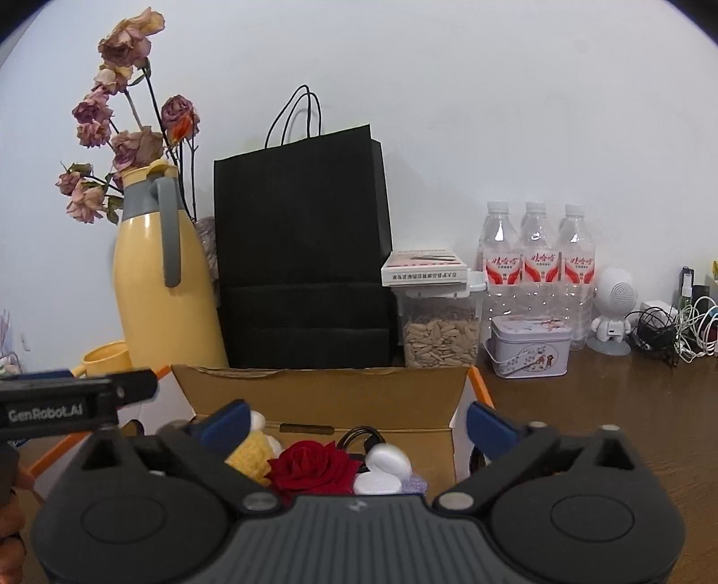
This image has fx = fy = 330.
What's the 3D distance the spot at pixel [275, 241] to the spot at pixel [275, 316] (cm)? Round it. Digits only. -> 11
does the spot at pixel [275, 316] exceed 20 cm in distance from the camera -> yes
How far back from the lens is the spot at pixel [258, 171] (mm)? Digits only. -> 425
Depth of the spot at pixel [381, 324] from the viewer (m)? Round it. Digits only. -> 0.44
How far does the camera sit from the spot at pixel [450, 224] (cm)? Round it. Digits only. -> 49
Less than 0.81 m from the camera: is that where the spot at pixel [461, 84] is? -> yes
